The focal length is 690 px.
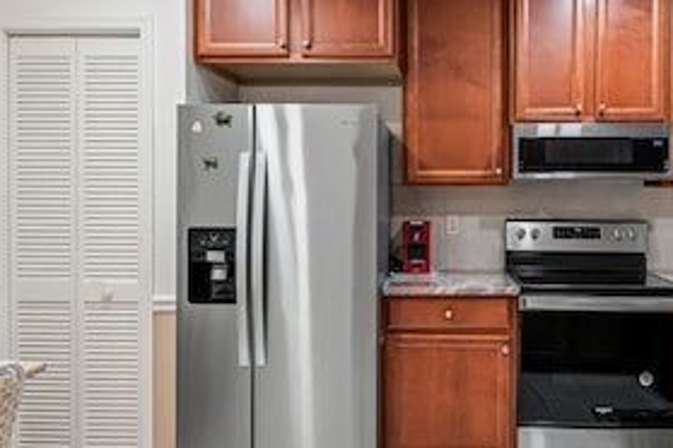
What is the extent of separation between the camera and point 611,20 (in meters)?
3.19

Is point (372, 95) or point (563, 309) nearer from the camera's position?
point (563, 309)

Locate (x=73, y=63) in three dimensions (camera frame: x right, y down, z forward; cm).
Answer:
(-115, -72, 325)

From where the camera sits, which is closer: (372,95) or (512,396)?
(512,396)

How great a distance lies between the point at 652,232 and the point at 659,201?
0.58ft

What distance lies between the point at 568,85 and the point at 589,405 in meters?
1.52

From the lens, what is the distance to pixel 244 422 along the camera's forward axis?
303 centimetres

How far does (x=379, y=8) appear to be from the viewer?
3.09 metres

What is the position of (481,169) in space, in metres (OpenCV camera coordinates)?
(0.74, -0.27, 3.39)

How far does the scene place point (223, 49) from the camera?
3.19 metres

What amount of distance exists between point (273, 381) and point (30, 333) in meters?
1.16

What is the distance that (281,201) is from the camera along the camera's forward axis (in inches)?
116

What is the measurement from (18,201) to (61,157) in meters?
0.28

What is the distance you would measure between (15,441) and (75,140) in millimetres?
1382

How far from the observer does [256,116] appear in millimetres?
2927

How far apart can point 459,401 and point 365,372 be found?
0.51 metres

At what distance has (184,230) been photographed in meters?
3.01

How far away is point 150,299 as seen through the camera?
3203mm

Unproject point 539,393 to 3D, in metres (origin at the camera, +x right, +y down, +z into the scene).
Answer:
(0.94, 0.78, 3.11)

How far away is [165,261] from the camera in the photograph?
3188 millimetres
